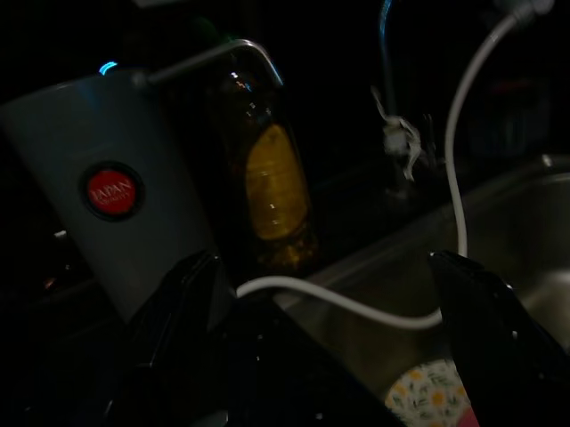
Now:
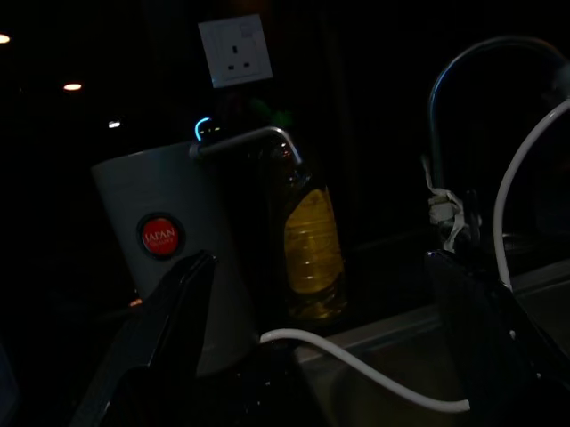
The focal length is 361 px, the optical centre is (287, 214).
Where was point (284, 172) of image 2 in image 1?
[239, 106]
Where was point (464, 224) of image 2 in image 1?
[421, 151]
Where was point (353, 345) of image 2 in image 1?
[332, 281]
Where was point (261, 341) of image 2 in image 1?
[238, 295]
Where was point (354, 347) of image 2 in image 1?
[333, 283]
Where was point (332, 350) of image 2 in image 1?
[313, 291]
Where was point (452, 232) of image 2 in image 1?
[411, 160]
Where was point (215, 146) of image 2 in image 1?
[166, 72]
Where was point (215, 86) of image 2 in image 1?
[140, 6]
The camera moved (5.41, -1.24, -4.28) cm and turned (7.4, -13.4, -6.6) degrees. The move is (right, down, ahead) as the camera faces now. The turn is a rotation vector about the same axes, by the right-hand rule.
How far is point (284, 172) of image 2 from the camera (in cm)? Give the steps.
Match in image 1: (239, 106)
Lens distortion: small
Without the rotation = (239, 106) rotated by (-7.4, 13.4, 6.6) degrees = (334, 155)
Parallax in x = 334 - 284 = 50 px
Pixels from centre = 334 - 287 = 47 px
Depth = (focal length * move right - pixels from centre * move ahead) / parallax = (361 * 5.41 - 47 * (-4.28)) / 50 = (1953.01 - (-201.16)) / 50 = 2154.17 / 50 = 43.1 cm
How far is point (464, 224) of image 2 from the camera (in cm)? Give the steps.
Match in image 1: (421, 151)
Lens distortion: small
Without the rotation = (421, 151) rotated by (-7.4, 13.4, 6.6) degrees = (530, 216)
Parallax in x = 530 - 464 = 66 px
Pixels from centre = 530 - 287 = 243 px
Depth = (focal length * move right - pixels from centre * move ahead) / parallax = (361 * 5.41 - 243 * (-4.28)) / 66 = (1953.01 - (-1040.04)) / 66 = 2993.05 / 66 = 45.3 cm
